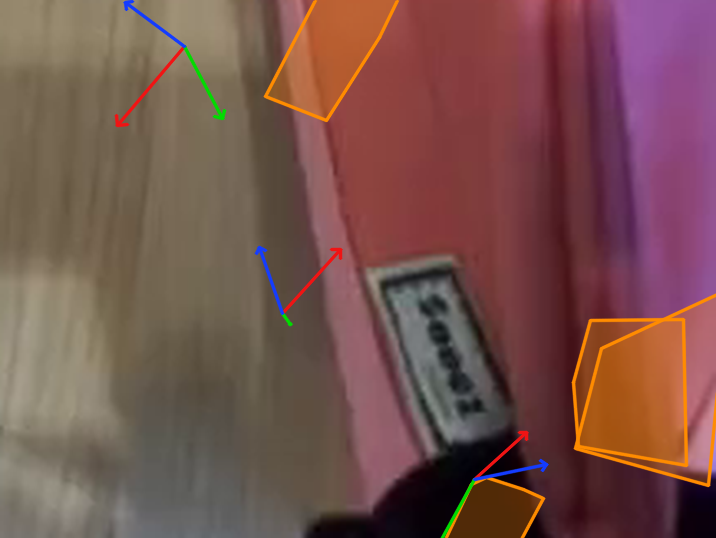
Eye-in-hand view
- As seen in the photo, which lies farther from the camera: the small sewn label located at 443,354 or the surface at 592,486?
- the small sewn label located at 443,354
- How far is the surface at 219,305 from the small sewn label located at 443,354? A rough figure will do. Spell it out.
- seven centimetres
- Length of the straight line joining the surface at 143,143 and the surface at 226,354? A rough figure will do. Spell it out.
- four centimetres
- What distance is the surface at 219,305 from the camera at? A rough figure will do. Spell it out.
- twenty-four centimetres
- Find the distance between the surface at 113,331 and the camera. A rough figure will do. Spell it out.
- twenty-three centimetres
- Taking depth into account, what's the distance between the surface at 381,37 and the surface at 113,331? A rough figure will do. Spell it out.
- eight centimetres
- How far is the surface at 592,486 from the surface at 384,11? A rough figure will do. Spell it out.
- nine centimetres
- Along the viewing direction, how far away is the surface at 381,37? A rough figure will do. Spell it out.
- twenty centimetres
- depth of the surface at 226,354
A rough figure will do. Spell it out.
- twenty-four centimetres
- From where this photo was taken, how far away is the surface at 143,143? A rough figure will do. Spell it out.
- twenty-three centimetres
